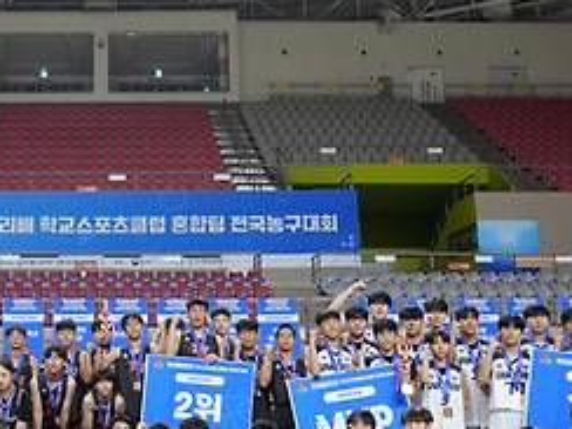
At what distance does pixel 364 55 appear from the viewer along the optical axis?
3094cm

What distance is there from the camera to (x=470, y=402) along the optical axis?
8.75 m

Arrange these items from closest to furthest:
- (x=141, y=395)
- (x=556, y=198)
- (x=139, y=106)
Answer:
(x=141, y=395) < (x=556, y=198) < (x=139, y=106)

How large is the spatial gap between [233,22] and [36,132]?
7808 millimetres

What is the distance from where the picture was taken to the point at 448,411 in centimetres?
829

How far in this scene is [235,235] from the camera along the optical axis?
19154 millimetres

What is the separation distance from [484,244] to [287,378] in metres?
15.3

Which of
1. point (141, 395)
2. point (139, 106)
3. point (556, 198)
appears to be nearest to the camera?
point (141, 395)

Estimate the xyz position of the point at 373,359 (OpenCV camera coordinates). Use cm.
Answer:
(77, 135, 845)

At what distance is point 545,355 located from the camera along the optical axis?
27.5 feet

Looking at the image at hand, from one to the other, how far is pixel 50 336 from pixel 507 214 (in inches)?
482

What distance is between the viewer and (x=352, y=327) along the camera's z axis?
8.87 metres

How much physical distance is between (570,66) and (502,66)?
7.07 ft

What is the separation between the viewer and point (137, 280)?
19050 millimetres

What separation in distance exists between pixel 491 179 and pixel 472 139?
8.56 ft

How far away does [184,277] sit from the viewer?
19.3 metres

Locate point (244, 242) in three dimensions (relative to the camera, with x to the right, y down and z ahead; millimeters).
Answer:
(-930, 611, 19098)

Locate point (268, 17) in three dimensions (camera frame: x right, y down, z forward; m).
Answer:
(-0.72, -6.83, 31.11)

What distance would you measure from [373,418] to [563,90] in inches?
1026

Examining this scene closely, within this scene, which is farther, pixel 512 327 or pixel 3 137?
pixel 3 137

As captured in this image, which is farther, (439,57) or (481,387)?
(439,57)

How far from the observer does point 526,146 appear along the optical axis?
27.3m

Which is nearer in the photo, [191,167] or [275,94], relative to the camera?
[191,167]
